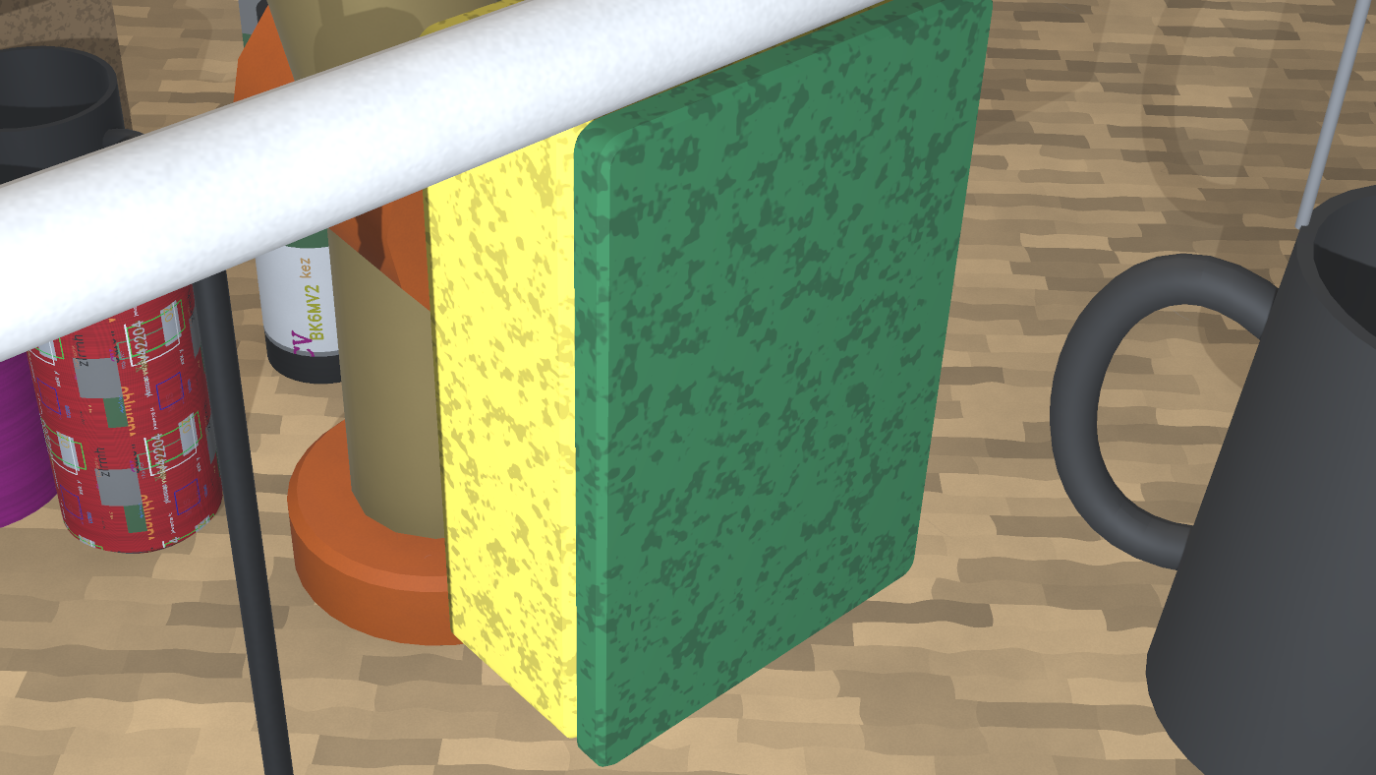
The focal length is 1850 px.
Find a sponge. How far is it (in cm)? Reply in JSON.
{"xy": [699, 365], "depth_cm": 22.8}
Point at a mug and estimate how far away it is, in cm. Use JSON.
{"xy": [1268, 510], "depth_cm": 34.4}
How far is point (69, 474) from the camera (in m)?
0.700
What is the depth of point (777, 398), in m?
0.243
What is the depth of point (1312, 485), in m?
0.332
